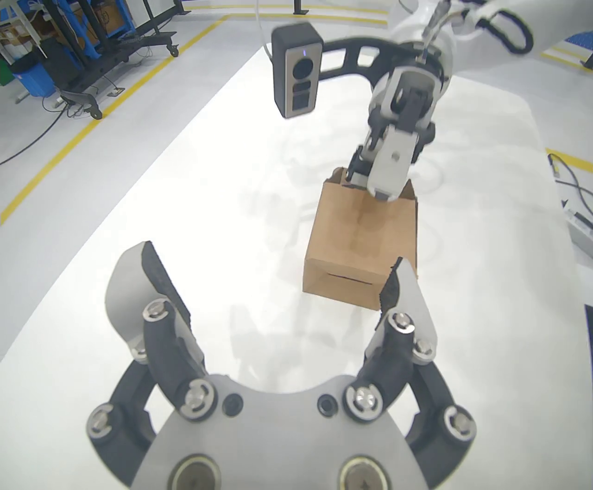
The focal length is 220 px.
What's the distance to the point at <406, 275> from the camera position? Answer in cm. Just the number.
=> 10.5
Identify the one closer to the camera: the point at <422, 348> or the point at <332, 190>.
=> point at <422, 348>
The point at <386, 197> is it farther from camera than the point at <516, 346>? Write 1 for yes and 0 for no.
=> 0
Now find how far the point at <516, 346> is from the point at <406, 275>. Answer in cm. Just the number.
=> 21.9
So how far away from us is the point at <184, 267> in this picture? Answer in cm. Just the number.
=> 25.3
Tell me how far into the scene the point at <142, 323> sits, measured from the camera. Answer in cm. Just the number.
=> 7.7
